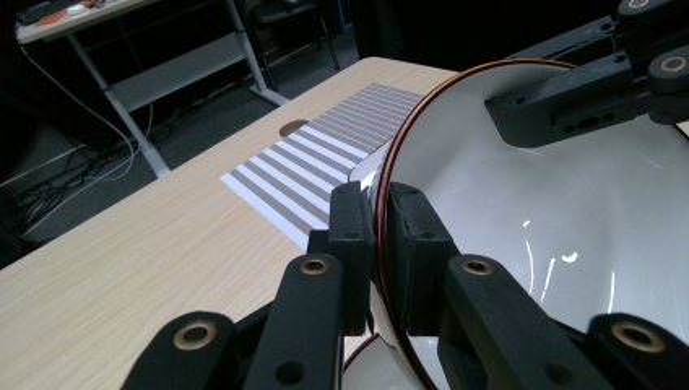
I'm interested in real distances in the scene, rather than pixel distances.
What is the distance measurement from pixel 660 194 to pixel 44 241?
2044 mm

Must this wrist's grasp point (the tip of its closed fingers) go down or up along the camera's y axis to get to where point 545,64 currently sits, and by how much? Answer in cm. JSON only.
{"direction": "up", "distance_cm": 4.5}

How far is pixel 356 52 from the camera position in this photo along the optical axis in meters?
2.48

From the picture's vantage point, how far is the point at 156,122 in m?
2.12

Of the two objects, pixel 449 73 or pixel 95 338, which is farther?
pixel 449 73

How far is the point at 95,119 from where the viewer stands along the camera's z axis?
1861 millimetres

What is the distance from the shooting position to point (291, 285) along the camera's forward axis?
2.44 inches

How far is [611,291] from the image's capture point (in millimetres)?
137

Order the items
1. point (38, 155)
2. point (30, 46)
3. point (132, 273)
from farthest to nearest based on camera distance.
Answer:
1. point (38, 155)
2. point (30, 46)
3. point (132, 273)

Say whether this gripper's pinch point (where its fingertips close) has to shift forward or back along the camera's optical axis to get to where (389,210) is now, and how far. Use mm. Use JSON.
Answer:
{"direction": "back", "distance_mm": 25}

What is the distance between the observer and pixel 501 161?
13.6 centimetres

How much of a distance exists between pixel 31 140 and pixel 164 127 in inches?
24.96

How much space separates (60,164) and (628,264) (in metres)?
2.49

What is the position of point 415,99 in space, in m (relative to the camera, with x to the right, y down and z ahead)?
(0.106, -0.142, 0.527)

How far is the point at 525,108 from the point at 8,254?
6.065 ft

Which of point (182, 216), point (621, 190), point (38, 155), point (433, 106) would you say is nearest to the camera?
point (433, 106)

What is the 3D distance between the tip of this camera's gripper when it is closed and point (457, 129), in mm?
42

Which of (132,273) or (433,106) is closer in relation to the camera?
(433,106)

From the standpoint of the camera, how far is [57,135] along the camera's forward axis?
6.181 feet

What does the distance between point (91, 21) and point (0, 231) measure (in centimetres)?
87.9

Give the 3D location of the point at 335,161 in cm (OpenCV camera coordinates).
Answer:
(-1.1, -4.3, 45.3)

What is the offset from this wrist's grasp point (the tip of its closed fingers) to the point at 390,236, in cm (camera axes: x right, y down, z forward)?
(0.2, 0.2, -2.8)

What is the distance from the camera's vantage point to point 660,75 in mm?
93

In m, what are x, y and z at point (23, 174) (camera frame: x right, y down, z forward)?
(-1.696, -0.109, 1.849)

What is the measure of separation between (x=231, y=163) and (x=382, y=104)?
240 millimetres

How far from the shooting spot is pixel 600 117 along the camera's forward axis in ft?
0.31

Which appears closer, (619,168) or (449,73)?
(619,168)
